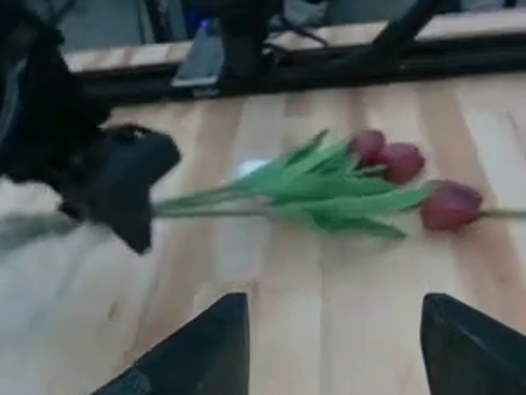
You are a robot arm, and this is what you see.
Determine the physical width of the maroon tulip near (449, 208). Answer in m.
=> ~0.043m
